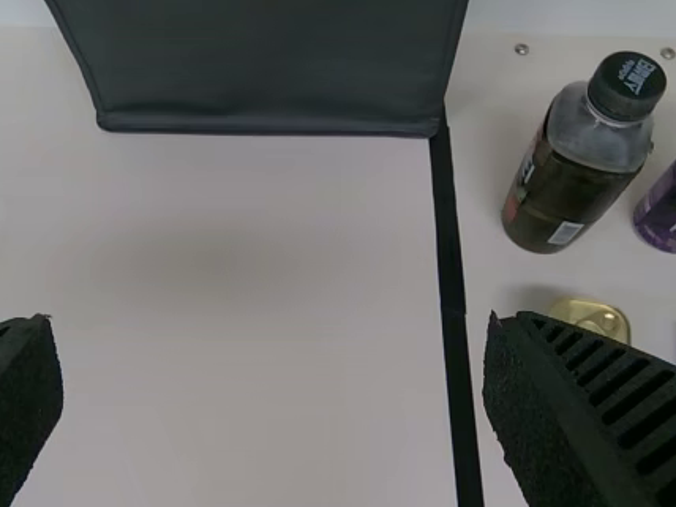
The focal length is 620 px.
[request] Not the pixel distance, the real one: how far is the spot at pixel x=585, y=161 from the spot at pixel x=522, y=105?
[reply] 19.4 centimetres
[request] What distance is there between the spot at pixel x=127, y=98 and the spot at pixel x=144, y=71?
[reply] 3.8 centimetres
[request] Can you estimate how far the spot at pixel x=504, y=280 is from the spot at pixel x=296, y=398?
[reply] 18.9 centimetres
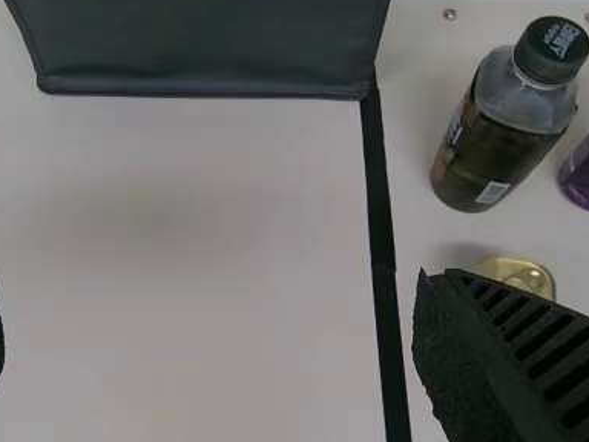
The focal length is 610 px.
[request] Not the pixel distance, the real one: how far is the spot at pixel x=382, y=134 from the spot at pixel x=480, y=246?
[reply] 12.9 centimetres
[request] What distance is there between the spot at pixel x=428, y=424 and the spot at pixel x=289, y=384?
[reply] 10.3 centimetres
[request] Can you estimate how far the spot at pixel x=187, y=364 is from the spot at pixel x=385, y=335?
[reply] 14.9 centimetres
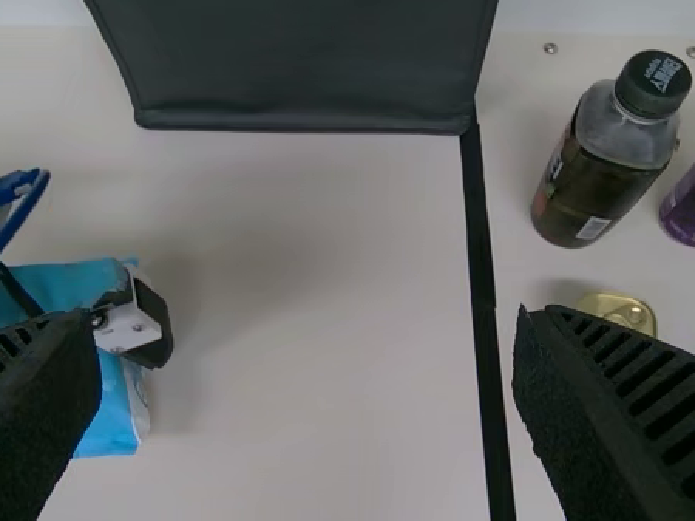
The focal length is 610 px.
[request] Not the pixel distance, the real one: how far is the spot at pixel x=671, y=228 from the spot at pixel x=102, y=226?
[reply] 47.0 centimetres
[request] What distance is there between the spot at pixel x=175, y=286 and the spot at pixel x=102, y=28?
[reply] 20.3 centimetres
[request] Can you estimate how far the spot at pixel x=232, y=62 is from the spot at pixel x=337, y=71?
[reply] 8.4 centimetres
